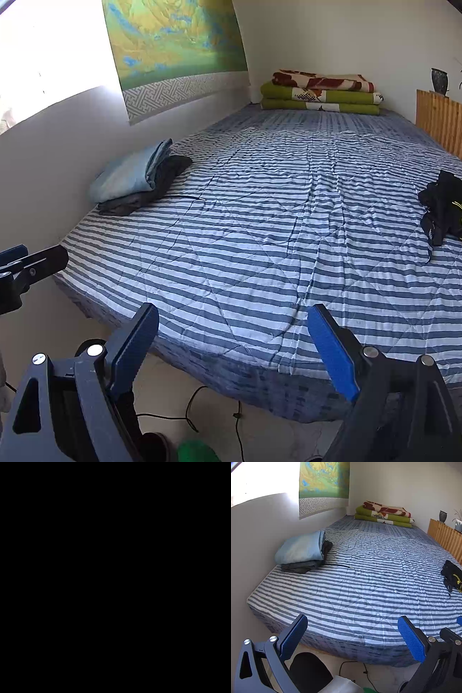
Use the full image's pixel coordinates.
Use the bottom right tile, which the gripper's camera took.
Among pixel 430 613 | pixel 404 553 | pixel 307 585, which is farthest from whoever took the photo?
pixel 404 553

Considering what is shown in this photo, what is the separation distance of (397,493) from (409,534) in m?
0.97

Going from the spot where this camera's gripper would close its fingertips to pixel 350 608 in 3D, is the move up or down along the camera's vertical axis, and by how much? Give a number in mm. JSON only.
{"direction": "down", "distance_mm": 74}

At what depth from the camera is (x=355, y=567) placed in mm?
595

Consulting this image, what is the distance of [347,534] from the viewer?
1.03 meters

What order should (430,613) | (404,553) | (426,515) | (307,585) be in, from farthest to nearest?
1. (426,515)
2. (404,553)
3. (307,585)
4. (430,613)

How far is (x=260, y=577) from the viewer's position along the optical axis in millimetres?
526

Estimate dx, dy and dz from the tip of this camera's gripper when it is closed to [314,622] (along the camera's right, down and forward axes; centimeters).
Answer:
(-12.4, 11.7, 22.7)

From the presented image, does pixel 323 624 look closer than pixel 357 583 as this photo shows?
Yes

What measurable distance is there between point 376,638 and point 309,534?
65.7cm

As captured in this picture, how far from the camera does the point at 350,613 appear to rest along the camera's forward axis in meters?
0.38

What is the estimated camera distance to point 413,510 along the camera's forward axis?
1.40m

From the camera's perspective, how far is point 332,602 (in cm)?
42.1

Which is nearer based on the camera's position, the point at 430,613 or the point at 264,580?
the point at 430,613

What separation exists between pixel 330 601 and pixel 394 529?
1.35 meters

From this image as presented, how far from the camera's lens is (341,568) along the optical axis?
0.59 m

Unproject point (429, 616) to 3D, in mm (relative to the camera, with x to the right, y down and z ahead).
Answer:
(335, 154, 331)

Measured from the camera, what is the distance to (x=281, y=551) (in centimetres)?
58.7

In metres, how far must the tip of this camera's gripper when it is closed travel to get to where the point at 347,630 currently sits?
0.24

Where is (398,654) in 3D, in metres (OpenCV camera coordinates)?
(0.196, 0.293, 0.309)

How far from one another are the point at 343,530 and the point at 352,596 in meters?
0.94

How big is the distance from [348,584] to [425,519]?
6.276ft

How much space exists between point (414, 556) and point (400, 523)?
1.11 metres

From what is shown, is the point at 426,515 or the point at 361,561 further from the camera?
the point at 426,515

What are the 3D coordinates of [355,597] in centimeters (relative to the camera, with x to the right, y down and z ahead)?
(3.8, 8.2, 43.6)

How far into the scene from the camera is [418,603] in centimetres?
38.6

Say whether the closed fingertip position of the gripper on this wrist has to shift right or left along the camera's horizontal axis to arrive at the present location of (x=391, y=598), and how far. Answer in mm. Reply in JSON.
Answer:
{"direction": "right", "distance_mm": 181}
